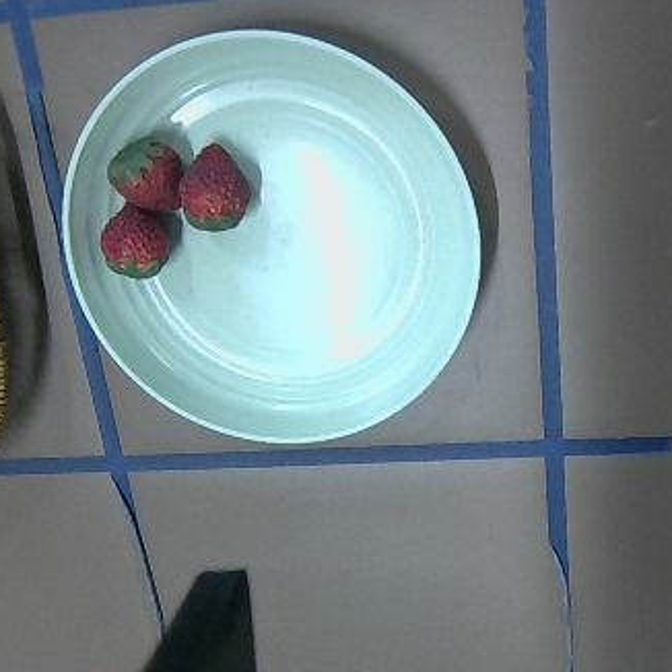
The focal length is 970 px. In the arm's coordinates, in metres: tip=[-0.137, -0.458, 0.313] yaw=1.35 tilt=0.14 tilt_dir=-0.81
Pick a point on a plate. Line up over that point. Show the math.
Plate: at (295, 326)
Spot straight below the gripper: (559, 224)
Error right in the picture: about -0.130 m
Error up in the picture: about -0.050 m
Picture right, in the arm's axes = (cos(yaw), sin(yaw)) = (cos(1.35), sin(1.35)) = (0.219, 0.976)
Picture up, in the arm's axes = (-sin(yaw), cos(yaw)) = (-0.976, 0.219)
Move = error right * picture right + error up * picture up = -0.130 * (0.219, 0.976) + (-0.050) * (-0.976, 0.219) = (0.020, -0.138) m
Target = tip + move = (-0.137, -0.458) + (0.020, -0.138) = (-0.117, -0.596) m
Distance to move = sqrt(0.020^2 + (-0.138)^2) = 0.139 m
Lined up to begin with (within 0.02 m)? 0.139 >= 0.02, so no
